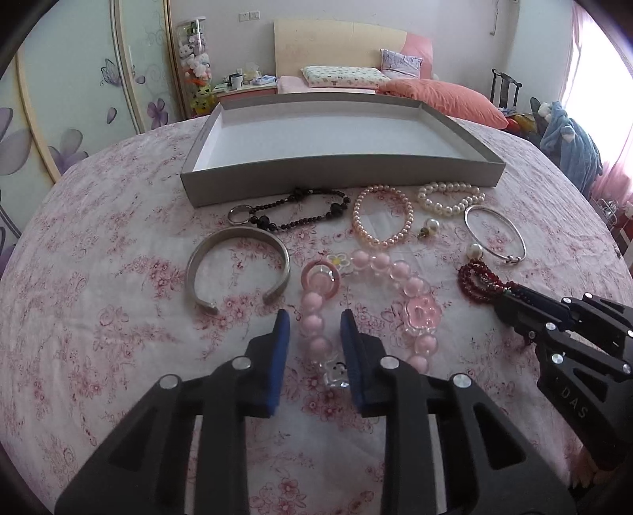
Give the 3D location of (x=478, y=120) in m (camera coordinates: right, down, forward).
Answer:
(0.887, -0.753, 0.944)

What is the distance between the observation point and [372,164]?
0.179 meters

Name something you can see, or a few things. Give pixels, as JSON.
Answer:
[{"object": "pink bead bracelet", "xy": [368, 285]}]

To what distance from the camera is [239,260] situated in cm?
15.2

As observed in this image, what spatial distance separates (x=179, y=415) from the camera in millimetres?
53

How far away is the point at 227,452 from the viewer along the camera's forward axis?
0.041 meters

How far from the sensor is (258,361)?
78 mm

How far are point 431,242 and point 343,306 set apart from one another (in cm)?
8.6

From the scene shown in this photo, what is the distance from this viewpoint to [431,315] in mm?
125

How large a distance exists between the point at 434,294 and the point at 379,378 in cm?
8.8

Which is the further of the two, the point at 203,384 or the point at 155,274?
the point at 155,274

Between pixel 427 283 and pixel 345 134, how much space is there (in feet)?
0.690

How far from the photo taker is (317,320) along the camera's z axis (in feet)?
0.393

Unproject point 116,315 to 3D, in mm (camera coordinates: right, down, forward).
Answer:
(-135, 39, 121)

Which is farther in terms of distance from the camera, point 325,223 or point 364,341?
point 325,223

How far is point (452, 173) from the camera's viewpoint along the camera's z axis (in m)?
0.196

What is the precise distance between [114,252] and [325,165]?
0.624ft

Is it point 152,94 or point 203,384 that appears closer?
point 203,384
